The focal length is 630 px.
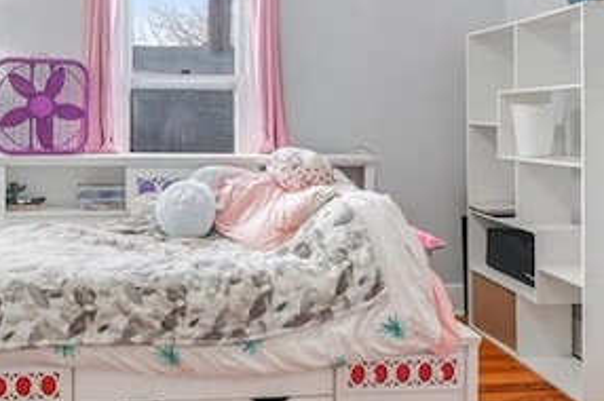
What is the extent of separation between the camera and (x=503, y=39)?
3545 millimetres

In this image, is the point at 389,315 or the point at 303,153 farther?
the point at 303,153

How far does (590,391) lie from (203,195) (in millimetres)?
1733

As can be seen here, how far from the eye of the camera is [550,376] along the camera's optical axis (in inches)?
122

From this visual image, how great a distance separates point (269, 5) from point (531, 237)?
174cm

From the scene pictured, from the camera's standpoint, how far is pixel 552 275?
3.02 metres

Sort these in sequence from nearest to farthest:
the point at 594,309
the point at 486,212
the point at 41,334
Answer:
the point at 41,334
the point at 594,309
the point at 486,212

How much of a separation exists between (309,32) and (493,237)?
147 centimetres

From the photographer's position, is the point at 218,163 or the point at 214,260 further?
the point at 218,163

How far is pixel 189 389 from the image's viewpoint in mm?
2165

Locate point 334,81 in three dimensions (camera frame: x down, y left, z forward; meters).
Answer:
(-0.70, -0.17, 3.70)

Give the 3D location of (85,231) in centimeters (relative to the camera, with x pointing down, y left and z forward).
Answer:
(13, 94, 266)

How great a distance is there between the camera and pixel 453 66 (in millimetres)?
3844

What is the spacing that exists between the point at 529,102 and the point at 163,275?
2.11 m

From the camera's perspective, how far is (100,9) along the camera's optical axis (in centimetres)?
321

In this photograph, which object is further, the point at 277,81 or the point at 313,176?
the point at 277,81

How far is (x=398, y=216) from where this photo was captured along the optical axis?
2.39 meters

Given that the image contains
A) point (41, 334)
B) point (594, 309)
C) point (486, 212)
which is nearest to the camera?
point (41, 334)

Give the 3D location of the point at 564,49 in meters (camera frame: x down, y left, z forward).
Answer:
(-0.74, -1.23, 3.22)

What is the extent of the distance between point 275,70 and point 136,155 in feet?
2.93

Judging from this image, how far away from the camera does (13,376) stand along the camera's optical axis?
2.01 meters

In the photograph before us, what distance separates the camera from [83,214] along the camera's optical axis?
315cm

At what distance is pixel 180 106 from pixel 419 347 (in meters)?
1.95
